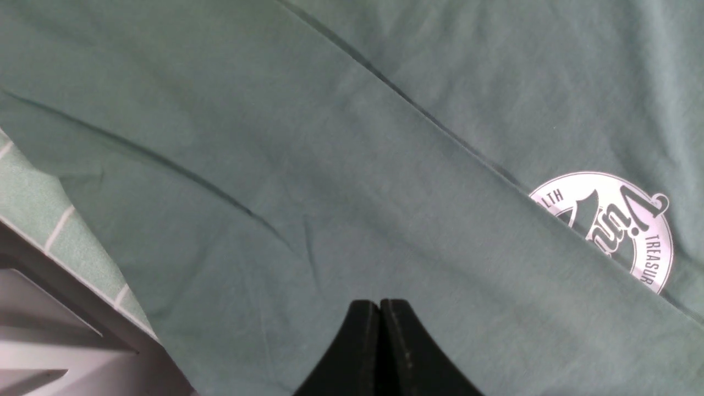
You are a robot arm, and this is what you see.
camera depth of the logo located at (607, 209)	25.6 cm
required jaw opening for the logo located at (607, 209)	3.5 cm
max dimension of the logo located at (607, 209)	6.6 cm
